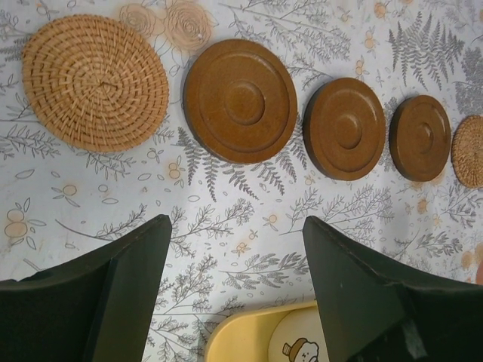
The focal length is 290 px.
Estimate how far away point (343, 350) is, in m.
0.093
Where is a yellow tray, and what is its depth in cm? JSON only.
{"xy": [240, 339], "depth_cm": 27.8}
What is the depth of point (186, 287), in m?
0.255
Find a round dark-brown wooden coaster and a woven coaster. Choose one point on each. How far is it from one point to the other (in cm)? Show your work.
Round dark-brown wooden coaster: at (419, 131), depth ≈ 37.0 cm
Woven coaster: at (96, 82), depth ≈ 21.1 cm
Difference in the image plane ≈ 33.2 cm
Depth difference = 37.0 − 21.1 = 15.9 cm
Distance = √(difference in the image plane² + depth difference²) = √(33.2² + 15.9²) = 36.8 cm
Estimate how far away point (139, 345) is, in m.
0.106
